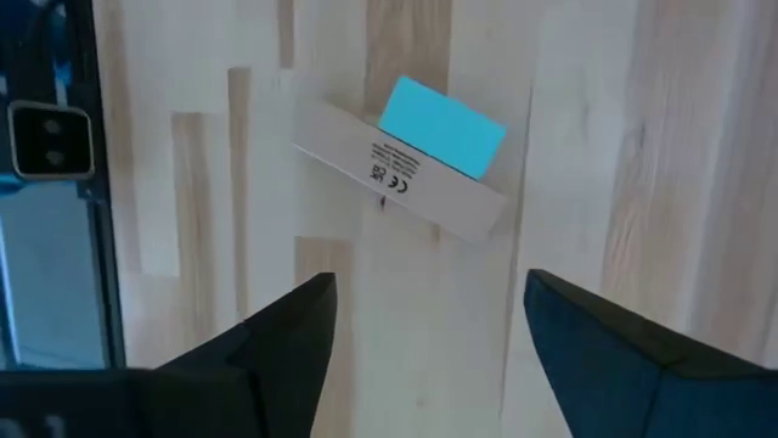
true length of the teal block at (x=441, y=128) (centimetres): 6.2
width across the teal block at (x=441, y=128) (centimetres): 3.0
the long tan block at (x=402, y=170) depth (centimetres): 21.2
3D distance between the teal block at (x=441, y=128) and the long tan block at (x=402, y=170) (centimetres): 3.0
